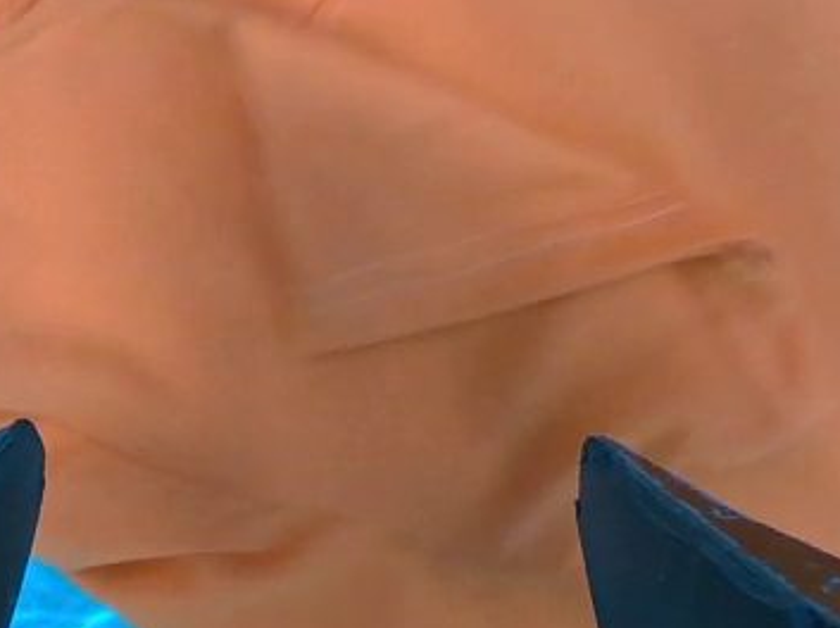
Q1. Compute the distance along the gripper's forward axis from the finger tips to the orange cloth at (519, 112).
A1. 93 mm.

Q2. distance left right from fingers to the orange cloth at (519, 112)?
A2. Right by 44 mm.

